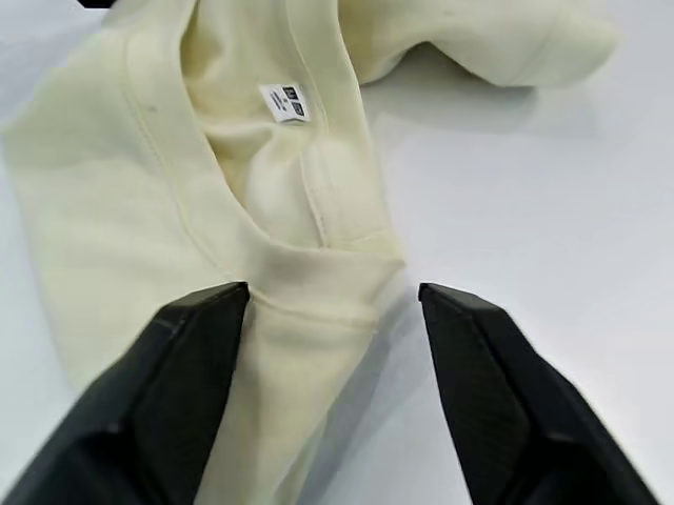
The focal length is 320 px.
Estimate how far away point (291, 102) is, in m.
0.131
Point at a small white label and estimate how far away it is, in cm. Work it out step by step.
Pixel: (282, 101)
Endpoints: (266, 104), (305, 102)
Span in pixels = √((305 - 266)² + (104 - 102)²) = 39 px
Physical span ≈ 1.6 cm
Distance = focal length × physical span / span in pixels = 320 × 1.6 / 39 = 13.1 cm
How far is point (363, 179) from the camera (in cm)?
11.4
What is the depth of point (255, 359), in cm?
9.3
